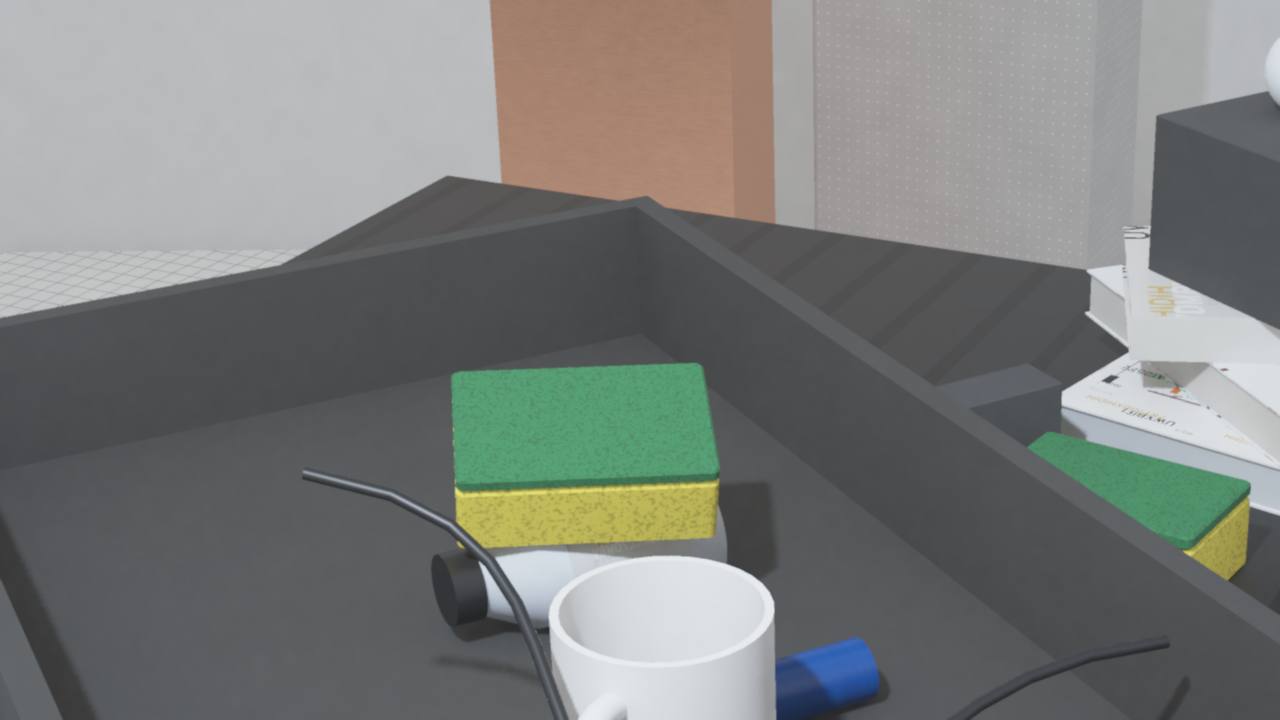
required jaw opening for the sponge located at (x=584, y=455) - 10 cm
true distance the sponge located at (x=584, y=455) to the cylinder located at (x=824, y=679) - 13 cm
